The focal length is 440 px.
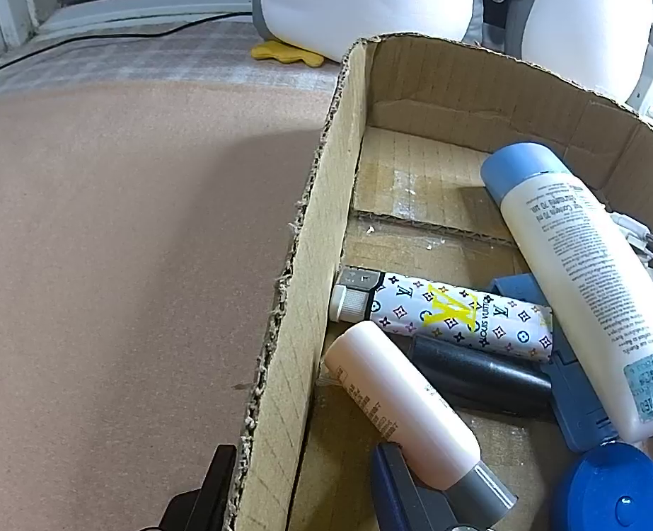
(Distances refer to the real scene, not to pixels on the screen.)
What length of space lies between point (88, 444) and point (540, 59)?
0.388 metres

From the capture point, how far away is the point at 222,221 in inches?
7.50

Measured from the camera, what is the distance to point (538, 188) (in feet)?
0.556

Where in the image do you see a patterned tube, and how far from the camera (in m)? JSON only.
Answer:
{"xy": [448, 317], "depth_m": 0.144}

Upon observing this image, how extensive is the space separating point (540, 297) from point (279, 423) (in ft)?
0.384

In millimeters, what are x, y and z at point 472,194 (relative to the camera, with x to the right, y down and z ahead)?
(73, -37, 209)

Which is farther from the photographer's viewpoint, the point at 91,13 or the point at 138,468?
the point at 91,13

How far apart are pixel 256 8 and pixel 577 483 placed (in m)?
0.363

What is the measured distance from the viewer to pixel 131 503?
11.1 centimetres

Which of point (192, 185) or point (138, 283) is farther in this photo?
point (192, 185)

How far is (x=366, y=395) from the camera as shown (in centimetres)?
12.0

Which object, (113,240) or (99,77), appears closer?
(113,240)

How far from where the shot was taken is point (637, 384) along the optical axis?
0.109m

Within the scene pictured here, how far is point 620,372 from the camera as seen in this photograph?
11.4 cm

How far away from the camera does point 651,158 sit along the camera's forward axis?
0.188m

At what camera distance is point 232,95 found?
0.269 metres

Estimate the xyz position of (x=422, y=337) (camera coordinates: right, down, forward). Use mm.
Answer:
(32, 24, 143)

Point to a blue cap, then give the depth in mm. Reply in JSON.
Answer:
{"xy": [522, 169], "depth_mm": 181}

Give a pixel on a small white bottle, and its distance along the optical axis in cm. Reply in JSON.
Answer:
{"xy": [406, 406], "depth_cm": 11.4}

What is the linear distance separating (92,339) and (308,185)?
0.103 metres

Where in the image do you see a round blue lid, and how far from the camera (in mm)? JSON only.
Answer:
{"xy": [615, 512], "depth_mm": 100}

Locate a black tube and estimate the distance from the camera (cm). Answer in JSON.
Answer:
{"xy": [477, 370], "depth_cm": 13.4}
